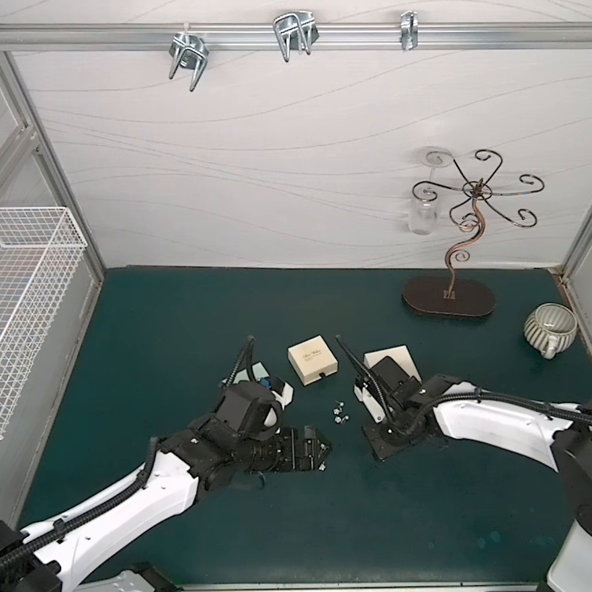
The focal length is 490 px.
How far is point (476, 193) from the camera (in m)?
0.940
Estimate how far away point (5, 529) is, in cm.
44.5
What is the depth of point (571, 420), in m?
0.511
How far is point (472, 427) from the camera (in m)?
0.621
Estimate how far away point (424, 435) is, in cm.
68.4
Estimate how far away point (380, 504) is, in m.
0.873
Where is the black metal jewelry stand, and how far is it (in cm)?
(449, 296), 116.9 cm
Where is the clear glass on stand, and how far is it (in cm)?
(422, 215), 106.1 cm
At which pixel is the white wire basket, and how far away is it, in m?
(3, 281), 0.772 m
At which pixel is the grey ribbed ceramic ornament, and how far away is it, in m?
(552, 327), 1.110 m
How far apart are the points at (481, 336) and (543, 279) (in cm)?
27.6
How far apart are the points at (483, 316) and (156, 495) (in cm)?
84.3
